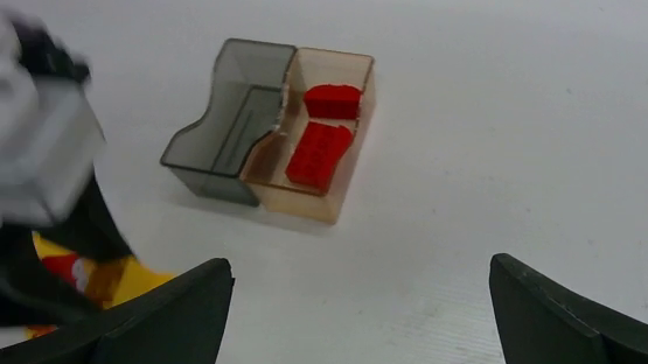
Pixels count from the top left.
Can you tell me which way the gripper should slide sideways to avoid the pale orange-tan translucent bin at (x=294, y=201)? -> right
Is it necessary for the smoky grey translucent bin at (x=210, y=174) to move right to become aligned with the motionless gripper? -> yes
